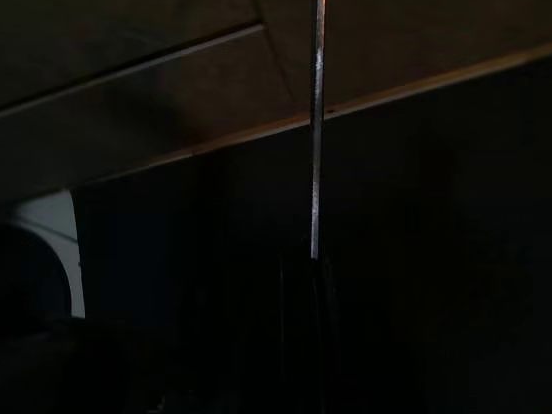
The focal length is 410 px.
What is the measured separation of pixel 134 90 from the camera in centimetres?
45.0

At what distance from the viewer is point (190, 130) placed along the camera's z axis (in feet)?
2.000

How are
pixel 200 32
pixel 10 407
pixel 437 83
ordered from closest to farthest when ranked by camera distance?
pixel 10 407 < pixel 200 32 < pixel 437 83

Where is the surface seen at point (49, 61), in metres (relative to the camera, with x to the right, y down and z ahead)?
(-0.213, -0.137, 0.372)

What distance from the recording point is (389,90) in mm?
615

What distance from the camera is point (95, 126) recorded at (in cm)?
51.8

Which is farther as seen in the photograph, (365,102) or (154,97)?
(365,102)

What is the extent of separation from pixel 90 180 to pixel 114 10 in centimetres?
48.5

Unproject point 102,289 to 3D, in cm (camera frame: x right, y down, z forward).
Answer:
(-32.1, 15.1, 75.2)

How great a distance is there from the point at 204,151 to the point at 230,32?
0.345m

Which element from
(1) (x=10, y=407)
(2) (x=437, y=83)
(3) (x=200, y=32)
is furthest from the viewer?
(2) (x=437, y=83)

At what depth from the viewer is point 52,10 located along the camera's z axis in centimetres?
31.2

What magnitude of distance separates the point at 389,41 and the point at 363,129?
0.189m

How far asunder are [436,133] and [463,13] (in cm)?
20.9

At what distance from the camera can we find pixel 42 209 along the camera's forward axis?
80.6cm

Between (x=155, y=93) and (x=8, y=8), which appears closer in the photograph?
(x=8, y=8)

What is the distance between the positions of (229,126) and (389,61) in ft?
0.825

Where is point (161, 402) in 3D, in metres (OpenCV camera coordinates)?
(-0.131, 0.224, 0.471)

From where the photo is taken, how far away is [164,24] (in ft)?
1.149

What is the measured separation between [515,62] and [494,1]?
8.00 inches

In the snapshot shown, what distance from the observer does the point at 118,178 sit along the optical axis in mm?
758

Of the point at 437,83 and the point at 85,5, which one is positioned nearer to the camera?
the point at 85,5

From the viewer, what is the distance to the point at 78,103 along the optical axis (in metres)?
0.453
